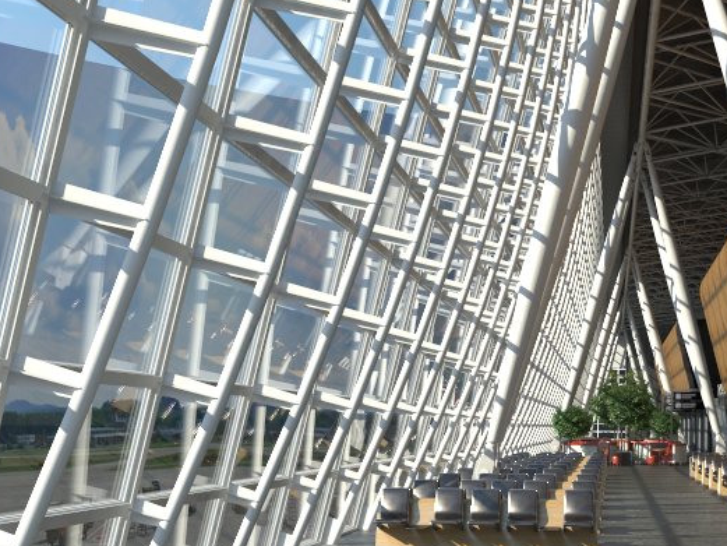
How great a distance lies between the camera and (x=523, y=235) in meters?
26.4

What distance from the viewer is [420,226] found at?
51.6 ft

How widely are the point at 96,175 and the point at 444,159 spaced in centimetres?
760

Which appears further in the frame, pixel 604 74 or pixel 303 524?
pixel 604 74

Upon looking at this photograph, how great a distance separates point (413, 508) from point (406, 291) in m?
4.19

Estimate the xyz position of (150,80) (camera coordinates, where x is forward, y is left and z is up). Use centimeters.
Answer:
(928, 154, 136)

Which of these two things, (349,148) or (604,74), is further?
(604,74)

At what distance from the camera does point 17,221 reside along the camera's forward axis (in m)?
7.86

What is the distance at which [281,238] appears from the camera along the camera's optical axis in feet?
34.3

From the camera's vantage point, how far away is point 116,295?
25.5ft

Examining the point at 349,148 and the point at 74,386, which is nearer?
the point at 74,386

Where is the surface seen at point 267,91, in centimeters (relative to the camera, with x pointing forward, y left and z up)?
(1185, 89, 165)

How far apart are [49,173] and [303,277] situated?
660cm

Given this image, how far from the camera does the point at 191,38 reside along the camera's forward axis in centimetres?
794

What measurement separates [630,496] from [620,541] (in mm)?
12595

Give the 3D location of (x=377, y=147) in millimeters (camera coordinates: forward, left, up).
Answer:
(16032, -184, 1559)

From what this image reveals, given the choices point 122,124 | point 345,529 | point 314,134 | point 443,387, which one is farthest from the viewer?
point 443,387

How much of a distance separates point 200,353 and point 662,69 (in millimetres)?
45021

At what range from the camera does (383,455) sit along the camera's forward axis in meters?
22.2

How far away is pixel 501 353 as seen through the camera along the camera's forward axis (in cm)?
3818

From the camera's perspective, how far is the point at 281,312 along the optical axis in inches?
545

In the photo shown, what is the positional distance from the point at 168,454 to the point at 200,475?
1095mm

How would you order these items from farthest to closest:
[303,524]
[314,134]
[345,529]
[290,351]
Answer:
[345,529]
[303,524]
[290,351]
[314,134]
